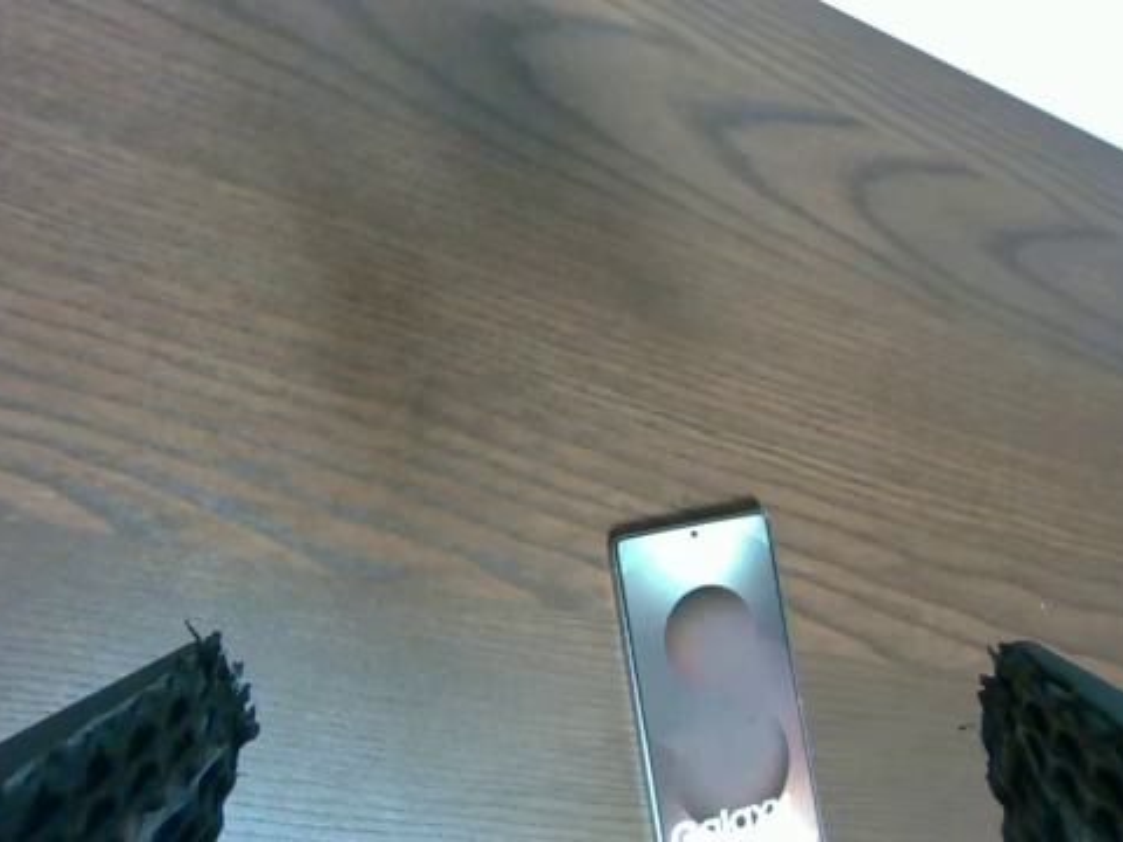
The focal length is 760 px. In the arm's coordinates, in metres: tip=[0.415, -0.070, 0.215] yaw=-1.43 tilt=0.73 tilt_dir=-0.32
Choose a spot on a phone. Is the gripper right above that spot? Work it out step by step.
Phone: at (724, 744)
Going straight down, the gripper lands at: (384, 604)
Error right in the picture ≈ 0.149 m
Error up in the picture ≈ -0.061 m
Picture right, in the arm's axes = (cos(yaw), sin(yaw)) = (cos(-1.43), sin(-1.43)) = (0.140, -0.990)
Picture up, in the arm's axes = (-sin(yaw), cos(yaw)) = (0.990, 0.140)
Move = error right * picture right + error up * picture up = 0.149 * (0.140, -0.990) + (-0.061) * (0.990, 0.140) = (-0.040, -0.156) m
Goal = tip + move = (0.415, -0.070) + (-0.040, -0.156) = (0.375, -0.226) m
Length of the move = sqrt((-0.040)^2 + (-0.156)^2) = 0.161 m
Lined up (within 0.02 m)? 0.161 >= 0.02, so no
